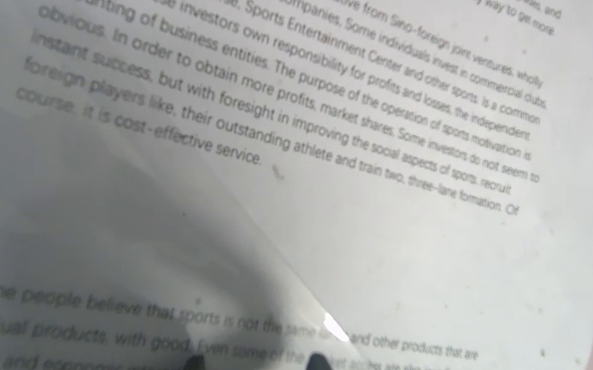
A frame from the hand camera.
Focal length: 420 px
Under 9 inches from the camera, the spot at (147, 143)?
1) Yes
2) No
1) Yes
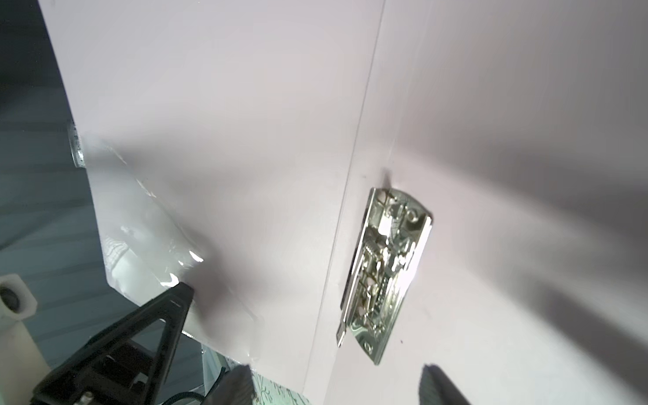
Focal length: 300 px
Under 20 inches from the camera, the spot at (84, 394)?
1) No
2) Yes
2) Yes
